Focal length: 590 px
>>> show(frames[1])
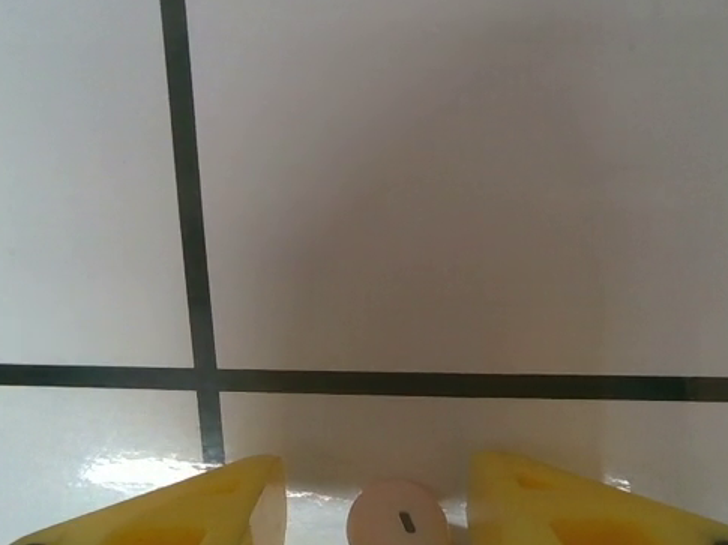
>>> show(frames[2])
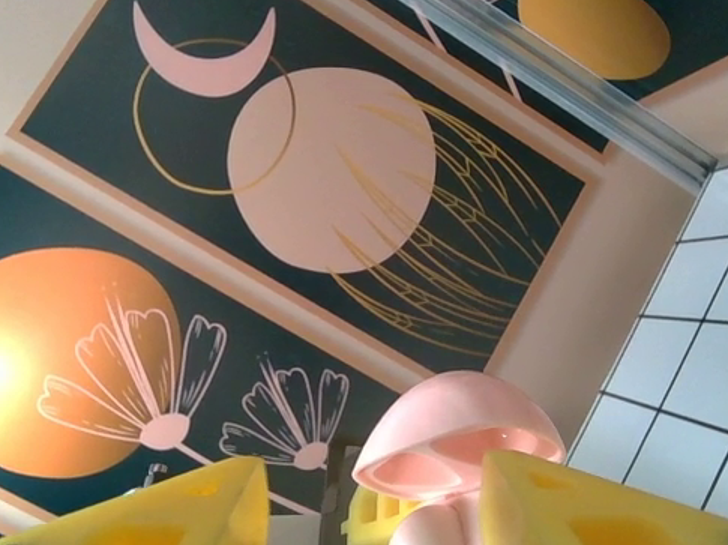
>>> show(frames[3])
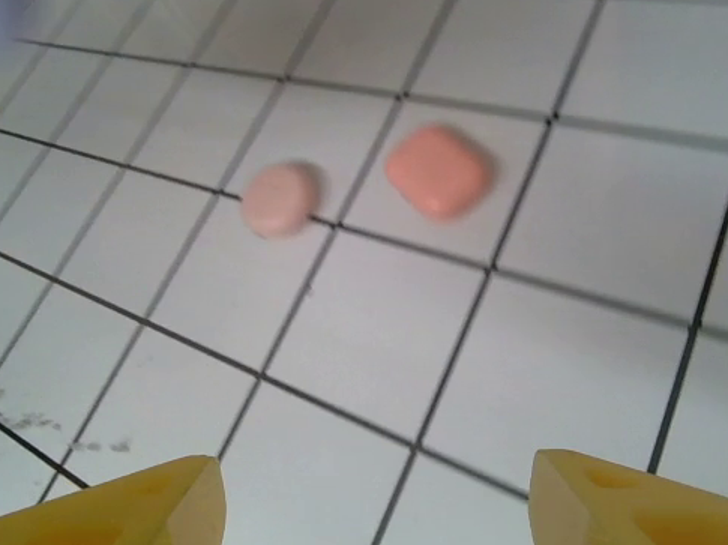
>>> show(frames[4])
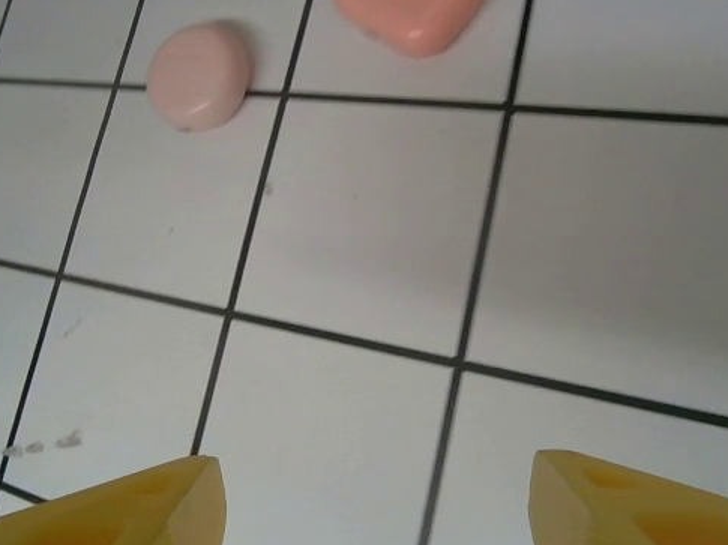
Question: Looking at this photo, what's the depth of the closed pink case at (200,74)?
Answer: 25.8 centimeters.

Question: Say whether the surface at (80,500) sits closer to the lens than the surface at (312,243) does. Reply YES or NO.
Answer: YES.

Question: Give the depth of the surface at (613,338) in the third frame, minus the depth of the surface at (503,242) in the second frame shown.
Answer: -46.6 centimeters.

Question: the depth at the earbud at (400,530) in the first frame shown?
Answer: 9.0 centimeters.

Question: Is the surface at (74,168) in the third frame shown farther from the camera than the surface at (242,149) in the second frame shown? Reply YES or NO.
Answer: NO.

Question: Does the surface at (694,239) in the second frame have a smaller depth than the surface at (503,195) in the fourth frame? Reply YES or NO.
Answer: NO.

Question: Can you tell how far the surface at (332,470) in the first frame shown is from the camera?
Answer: 9.9 centimeters.

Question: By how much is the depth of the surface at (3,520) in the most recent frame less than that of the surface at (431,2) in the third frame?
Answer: 34.6 centimeters.

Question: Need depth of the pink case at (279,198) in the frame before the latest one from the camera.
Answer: 36.2 centimeters.

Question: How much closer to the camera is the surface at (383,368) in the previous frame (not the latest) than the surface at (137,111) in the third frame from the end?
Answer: 36.8 centimeters.

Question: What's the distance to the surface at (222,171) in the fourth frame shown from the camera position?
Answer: 26.7 centimeters.

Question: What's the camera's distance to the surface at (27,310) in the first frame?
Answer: 10.0 centimeters.

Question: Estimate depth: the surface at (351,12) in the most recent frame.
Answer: 24.4 centimeters.

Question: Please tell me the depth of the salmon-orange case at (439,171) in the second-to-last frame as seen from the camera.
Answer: 33.0 centimeters.

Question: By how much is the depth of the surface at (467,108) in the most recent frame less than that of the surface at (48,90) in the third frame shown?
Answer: 30.4 centimeters.

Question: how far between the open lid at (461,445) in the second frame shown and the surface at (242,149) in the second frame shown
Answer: 63.7 centimeters.

